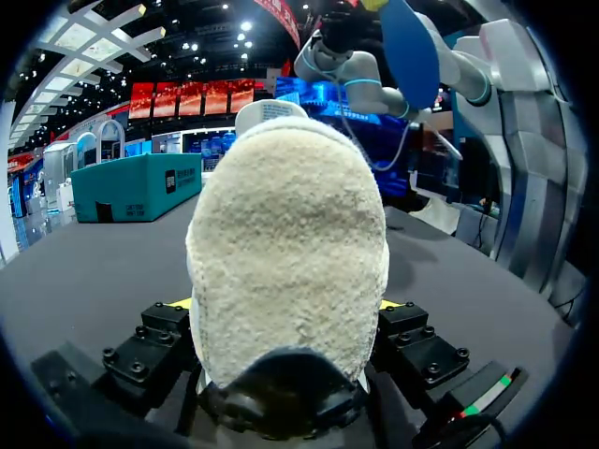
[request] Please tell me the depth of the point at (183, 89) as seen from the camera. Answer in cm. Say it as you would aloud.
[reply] three hundred eighty-two centimetres
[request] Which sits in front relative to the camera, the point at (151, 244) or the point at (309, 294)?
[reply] the point at (309, 294)
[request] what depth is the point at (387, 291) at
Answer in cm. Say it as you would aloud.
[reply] seventeen centimetres
